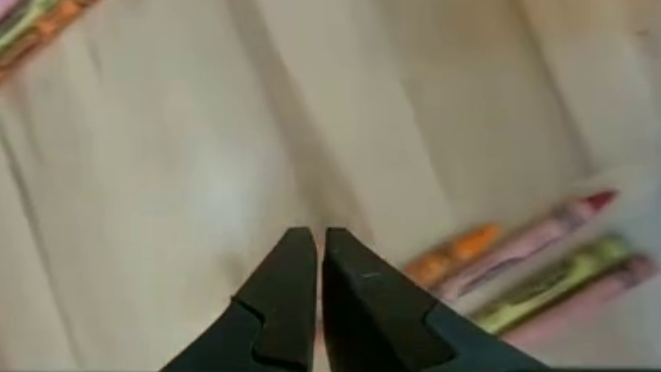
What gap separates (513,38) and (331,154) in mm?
86

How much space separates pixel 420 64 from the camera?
23.1cm

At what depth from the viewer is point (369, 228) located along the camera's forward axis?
0.234m

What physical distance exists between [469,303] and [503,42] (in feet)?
0.347

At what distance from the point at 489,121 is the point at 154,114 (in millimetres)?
140

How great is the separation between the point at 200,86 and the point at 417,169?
0.097 metres

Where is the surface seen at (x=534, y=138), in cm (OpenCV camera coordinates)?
(8.1, -1.9, 23.0)

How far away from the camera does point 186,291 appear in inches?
9.39

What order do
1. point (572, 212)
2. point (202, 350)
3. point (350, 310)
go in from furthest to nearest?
point (572, 212) → point (350, 310) → point (202, 350)

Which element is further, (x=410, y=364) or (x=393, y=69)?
(x=393, y=69)

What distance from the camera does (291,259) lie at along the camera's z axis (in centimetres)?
9.0

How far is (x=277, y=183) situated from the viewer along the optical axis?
0.235 m

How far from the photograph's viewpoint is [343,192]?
0.234 m

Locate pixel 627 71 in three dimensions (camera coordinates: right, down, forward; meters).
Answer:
(0.116, -0.045, 0.228)

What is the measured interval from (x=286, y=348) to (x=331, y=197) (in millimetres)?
172

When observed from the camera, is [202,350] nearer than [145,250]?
Yes

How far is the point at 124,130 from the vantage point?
23.7 cm

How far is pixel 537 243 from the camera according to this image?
8.93 inches

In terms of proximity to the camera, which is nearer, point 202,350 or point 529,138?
point 202,350

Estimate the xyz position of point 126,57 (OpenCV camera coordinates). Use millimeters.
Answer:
(-89, -56, 236)

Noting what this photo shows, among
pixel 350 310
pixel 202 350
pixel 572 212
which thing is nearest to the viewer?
pixel 202 350

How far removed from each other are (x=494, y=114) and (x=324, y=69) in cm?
7.1

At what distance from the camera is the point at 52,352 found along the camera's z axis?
0.793 ft
